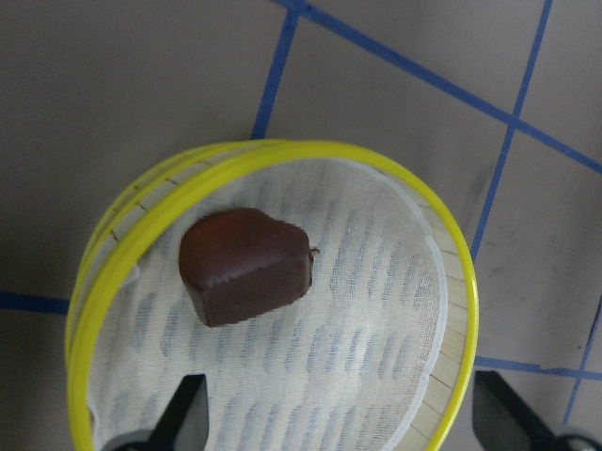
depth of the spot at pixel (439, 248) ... 272 millimeters.
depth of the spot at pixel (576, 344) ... 524 millimeters.
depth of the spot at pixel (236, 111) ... 304 millimeters.
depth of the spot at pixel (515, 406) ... 120 millimeters.
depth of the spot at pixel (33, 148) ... 255 millimeters.
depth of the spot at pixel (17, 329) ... 267 millimeters.
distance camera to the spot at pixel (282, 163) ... 223 millimeters.
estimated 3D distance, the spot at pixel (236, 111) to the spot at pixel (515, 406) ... 249 millimeters.
